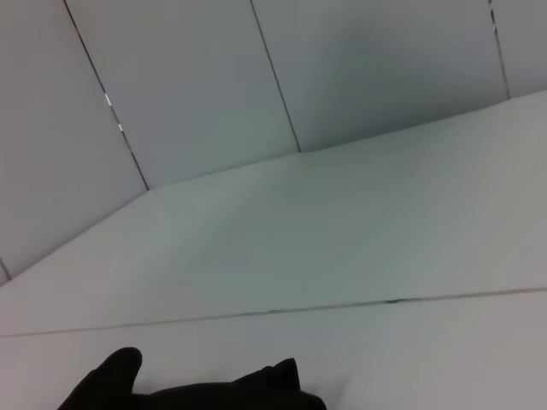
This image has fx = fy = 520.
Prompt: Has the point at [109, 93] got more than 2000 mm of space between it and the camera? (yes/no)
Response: No

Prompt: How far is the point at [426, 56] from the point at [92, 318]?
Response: About 652 mm, straight-line.

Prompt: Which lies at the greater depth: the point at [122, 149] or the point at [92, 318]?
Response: The point at [122, 149] is the farther one.

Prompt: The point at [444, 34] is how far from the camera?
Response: It's about 843 mm away.

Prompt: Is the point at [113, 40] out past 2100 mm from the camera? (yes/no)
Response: No

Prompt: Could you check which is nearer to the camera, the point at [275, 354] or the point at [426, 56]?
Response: The point at [275, 354] is the nearer one.

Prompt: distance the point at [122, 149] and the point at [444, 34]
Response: It comes to 704 mm.

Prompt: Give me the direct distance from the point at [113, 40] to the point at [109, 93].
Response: Roughly 116 mm.

